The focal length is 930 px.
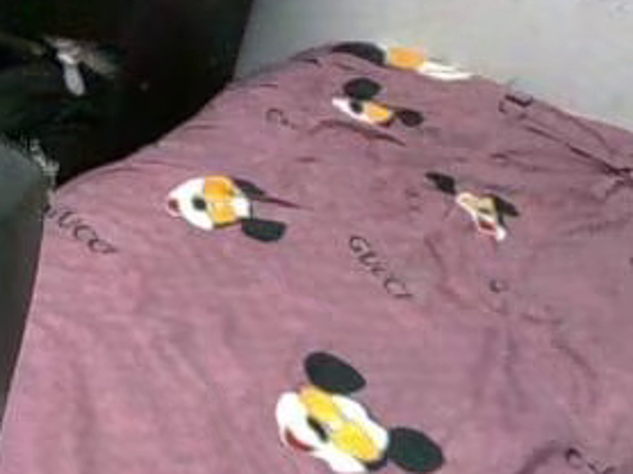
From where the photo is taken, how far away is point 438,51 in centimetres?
138.1

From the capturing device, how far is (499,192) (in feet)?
3.741

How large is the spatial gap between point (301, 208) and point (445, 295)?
0.576ft

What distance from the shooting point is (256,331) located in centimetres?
77.7

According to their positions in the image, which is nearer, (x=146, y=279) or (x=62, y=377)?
(x=62, y=377)

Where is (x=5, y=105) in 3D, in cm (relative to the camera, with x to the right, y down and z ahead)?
(-38.4, -16.1, 112.0)

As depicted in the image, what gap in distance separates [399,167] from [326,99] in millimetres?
172

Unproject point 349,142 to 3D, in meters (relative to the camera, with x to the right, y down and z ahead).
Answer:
(0.039, -0.118, 1.145)

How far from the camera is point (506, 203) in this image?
112.6 centimetres

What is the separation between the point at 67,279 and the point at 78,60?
20.86 inches

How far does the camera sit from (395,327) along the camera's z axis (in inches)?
33.06

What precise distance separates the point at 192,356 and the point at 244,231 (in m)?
0.216

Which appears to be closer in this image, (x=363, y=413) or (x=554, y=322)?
(x=363, y=413)

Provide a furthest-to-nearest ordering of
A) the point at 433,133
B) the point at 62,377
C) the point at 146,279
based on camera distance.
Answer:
the point at 433,133
the point at 146,279
the point at 62,377

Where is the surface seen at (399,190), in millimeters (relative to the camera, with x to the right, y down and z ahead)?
(94, -55, 1071)

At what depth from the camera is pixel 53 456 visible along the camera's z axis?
23.43 inches

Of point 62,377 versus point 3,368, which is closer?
point 3,368

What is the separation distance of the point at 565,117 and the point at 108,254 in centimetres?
76.0

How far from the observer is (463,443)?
72.8 centimetres

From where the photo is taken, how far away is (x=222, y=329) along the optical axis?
767mm

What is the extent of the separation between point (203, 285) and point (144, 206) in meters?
0.136

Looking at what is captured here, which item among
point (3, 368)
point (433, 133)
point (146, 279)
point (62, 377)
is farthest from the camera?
point (433, 133)

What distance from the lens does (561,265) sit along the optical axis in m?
1.047
